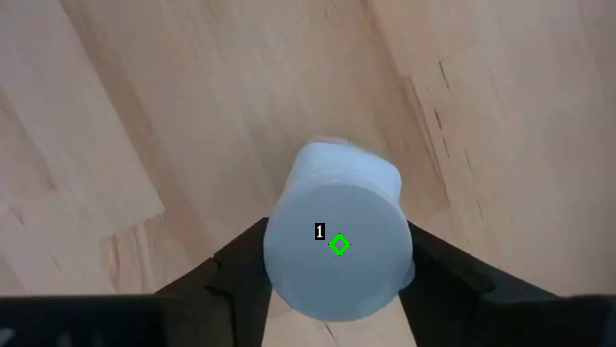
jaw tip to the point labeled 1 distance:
3 centimeters.
